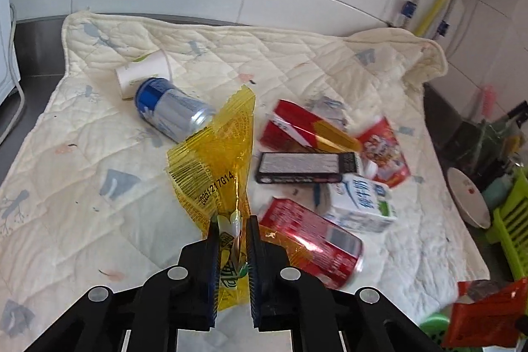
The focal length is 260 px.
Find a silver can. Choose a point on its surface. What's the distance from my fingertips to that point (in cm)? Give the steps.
Where the fingertips would meet: pixel (234, 225), depth ≈ 13.1 cm
Silver can: pixel (177, 114), depth ≈ 30.8 cm
Ahead = object depth - fingertip depth = 30.8 - 13.1 = 17.7 cm
Right of the fingertips ≈ -6.9 cm
Down from the fingertips ≈ -8.7 cm
Total distance = sqrt(ahead^2 + right^2 + down^2) = sqrt(17.7^2 + (-6.9)^2 + (-8.7)^2) = 20.9 cm
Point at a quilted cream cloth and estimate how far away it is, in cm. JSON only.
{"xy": [86, 209], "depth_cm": 24.2}
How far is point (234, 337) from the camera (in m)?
0.194
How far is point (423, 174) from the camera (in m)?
0.434
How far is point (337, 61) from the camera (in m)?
0.476
